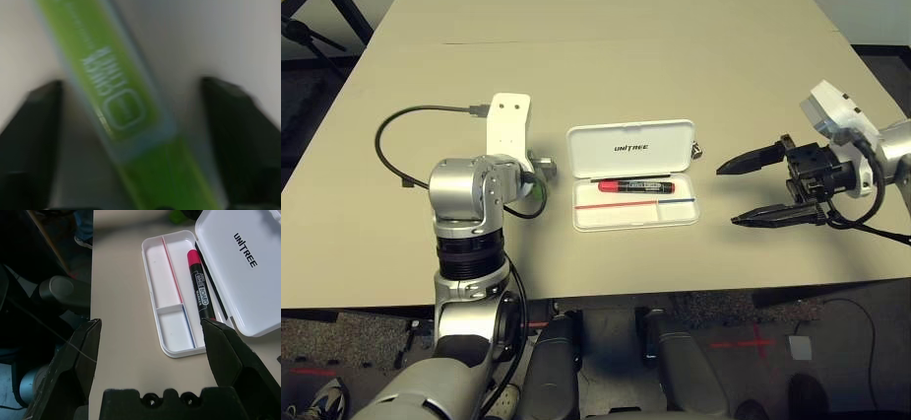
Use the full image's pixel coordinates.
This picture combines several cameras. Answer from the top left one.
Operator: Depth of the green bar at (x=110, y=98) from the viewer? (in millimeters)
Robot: 111mm, roughly.
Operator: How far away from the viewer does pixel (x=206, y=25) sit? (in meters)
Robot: Maybe 0.120m.
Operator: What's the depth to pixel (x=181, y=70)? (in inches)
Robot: The depth is 4.7in.
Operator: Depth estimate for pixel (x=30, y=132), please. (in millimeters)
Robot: Roughly 85mm from the viewpoint.
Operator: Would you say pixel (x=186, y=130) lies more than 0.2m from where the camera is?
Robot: nope
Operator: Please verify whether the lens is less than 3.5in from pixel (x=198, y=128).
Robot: nope
